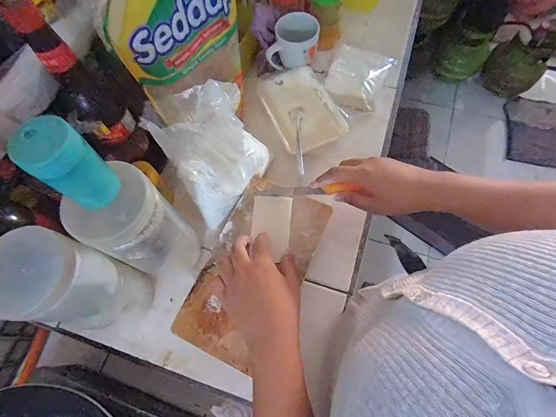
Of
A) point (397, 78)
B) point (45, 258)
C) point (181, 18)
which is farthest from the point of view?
point (397, 78)

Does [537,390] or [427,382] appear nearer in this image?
[537,390]

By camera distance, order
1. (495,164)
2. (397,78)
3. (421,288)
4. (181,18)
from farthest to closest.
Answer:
(495,164) → (397,78) → (181,18) → (421,288)

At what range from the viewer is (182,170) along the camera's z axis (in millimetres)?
458

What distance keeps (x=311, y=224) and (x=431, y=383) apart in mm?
289

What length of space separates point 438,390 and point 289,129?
19.33 inches

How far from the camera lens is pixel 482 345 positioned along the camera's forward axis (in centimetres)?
19.1

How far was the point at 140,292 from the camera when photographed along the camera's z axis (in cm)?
46.9

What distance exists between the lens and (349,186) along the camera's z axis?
1.417 ft

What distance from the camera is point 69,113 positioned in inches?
16.49

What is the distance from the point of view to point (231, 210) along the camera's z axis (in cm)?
49.2

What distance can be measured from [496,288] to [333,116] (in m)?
0.43

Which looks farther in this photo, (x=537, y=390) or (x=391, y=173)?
(x=391, y=173)

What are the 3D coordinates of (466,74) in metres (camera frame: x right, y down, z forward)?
(0.952, -0.674, 1.669)

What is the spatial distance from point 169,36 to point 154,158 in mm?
196

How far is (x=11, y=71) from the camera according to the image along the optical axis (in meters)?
0.38

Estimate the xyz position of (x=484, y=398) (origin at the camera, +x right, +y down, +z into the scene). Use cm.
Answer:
(10.8, 10.0, 17.4)

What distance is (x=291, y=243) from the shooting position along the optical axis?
0.46 metres

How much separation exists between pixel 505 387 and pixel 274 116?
519 mm

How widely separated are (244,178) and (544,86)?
2.18 meters

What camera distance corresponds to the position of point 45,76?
39.0 centimetres

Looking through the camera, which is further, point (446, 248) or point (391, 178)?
point (446, 248)

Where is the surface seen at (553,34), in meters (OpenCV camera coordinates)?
(1.365, -0.864, 1.640)
